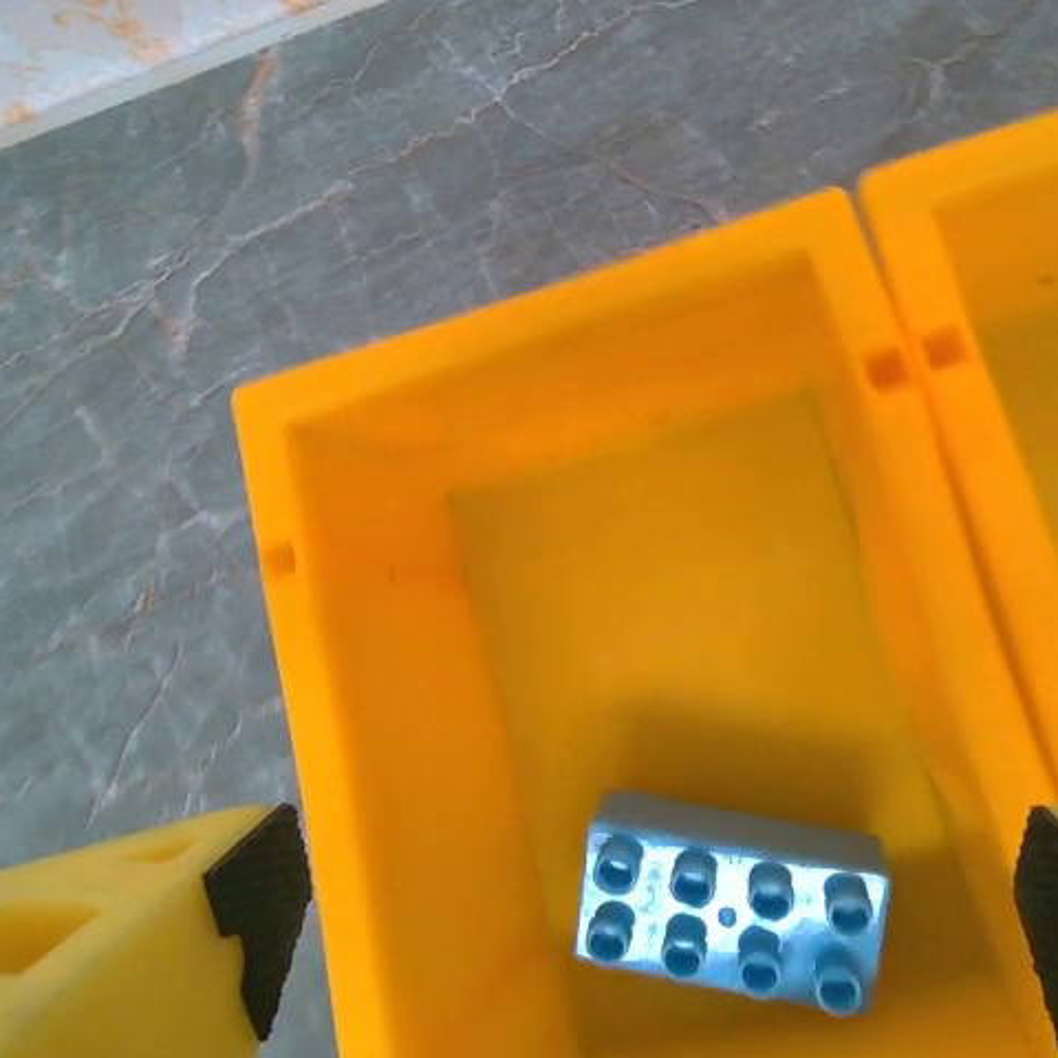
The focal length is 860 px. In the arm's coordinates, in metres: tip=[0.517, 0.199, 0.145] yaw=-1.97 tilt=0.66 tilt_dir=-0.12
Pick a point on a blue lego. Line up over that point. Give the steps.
Blue lego: pixel (726, 900)
Going straight down, the gripper lands at: (761, 753)
Error right in the image ≈ -0.005 m
Error up in the image ≈ -0.028 m
Image right, in the arm's axes = (cos(yaw), sin(yaw)) = (cos(-1.97), sin(-1.97)) = (-0.389, -0.921)
Image up, in the arm's axes = (-sin(yaw), cos(yaw)) = (0.921, -0.389)
Move = error right × image right + error up × image up = -0.005 × (-0.389, -0.921) + (-0.028) × (0.921, -0.389) = (-0.024, 0.015) m
Target = tip + move = (0.517, 0.199) + (-0.024, 0.015) = (0.493, 0.214) m
Length of the move = √((-0.024)² + 0.015²) = 0.028 m
Lined up before moving (within 0.02 m)? 0.028 ≥ 0.02, so no
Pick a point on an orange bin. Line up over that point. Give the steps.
Orange bin: pixel (371, 664)
Going straight down, the gripper lands at: (761, 753)
Error right in the image ≈ -0.067 m
Error up in the image ≈ 0.020 m
Image right, in the arm's axes = (cos(yaw), sin(yaw)) = (cos(-1.97), sin(-1.97)) = (-0.389, -0.921)
Image up, in the arm's axes = (-sin(yaw), cos(yaw)) = (0.921, -0.389)
Move = error right × image right + error up × image up = -0.067 × (-0.389, -0.921) + 0.020 × (0.921, -0.389) = (0.044, 0.054) m
Target = tip + move = (0.517, 0.199) + (0.044, 0.054) = (0.561, 0.253) m
Length of the move = √(0.044² + 0.054²) = 0.070 m
Lined up before moving (within 0.02 m)? 0.070 ≥ 0.02, so no
